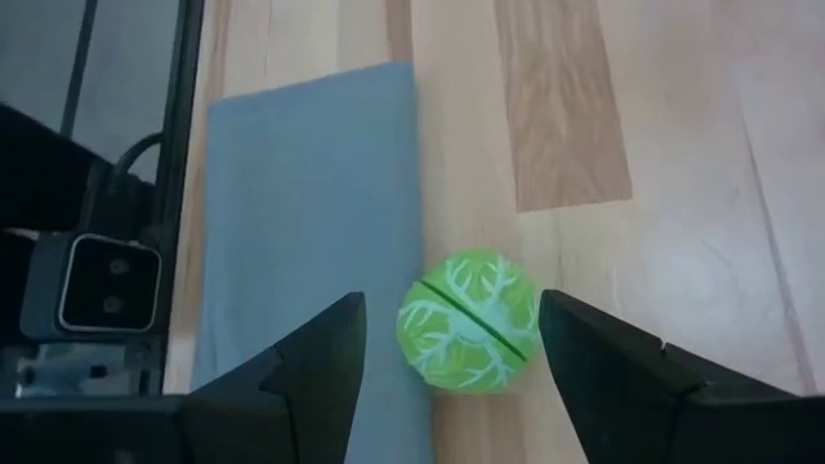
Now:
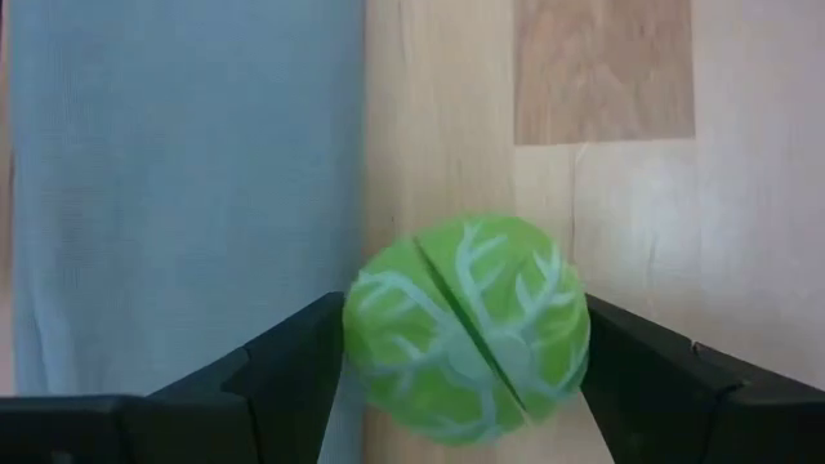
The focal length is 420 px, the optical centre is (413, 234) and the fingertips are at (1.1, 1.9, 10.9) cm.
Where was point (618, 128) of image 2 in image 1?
[583, 196]
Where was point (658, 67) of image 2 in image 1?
[604, 156]
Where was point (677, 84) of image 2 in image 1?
[618, 166]
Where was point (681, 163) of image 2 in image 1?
[627, 215]
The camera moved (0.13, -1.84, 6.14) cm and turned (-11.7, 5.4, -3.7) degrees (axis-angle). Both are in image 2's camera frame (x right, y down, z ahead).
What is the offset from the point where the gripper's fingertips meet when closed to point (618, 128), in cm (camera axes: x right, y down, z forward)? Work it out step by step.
In image 1: (583, 196)
Lens distortion: small
Without the rotation = (583, 196) rotated by (11.7, -5.4, 3.7) degrees = (549, 120)
Disparity in x = 549 - 618 = -69 px
Pixels from centre = 549 - 413 = 136 px
Depth = (focal length · move right - pixels from centre · move ahead) / disparity = (420 · 0.13 - 136 · 6.14) / (-69) = (54.6 - 835.04) / (-69) = -780.44 / (-69) = 11.3 cm
Right of the camera = (x - centre x) · depth / focal length = (618 - 413) · 11.3 / 420 = 5.5 cm
Down from the camera = (y - centre y) · depth / focal length = (128 - 234) · 11.3 / 420 = -2.9 cm
Offset = (right, down, depth) - fingertips = (5.5, -2.9, 11.3) - (1.1, 1.9, 10.9) = (4.4, -4.8, 0.4) cm
Between the fingers? no
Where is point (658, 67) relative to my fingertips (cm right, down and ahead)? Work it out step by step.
In image 1: (604, 156)
Lens distortion: small
Without the rotation = (604, 156) rotated by (11.7, -5.4, 3.7) degrees = (575, 79)
Disparity in x = 575 - 658 = -83 px
Pixels from centre = 575 - 413 = 162 px
Depth = (focal length · move right - pixels from centre · move ahead) / disparity = (420 · 0.13 - 162 · 6.14) / (-83) = (54.6 - 994.68) / (-83) = -940.08 / (-83) = 11.3 cm
Right of the camera ≈ 6.7 cm
Down from the camera ≈ -4.6 cm
Offset = (right, down, depth) - fingertips = (6.7, -4.6, 11.3) - (1.1, 1.9, 10.9) = (5.6, -6.5, 0.4) cm
Between the fingers? no
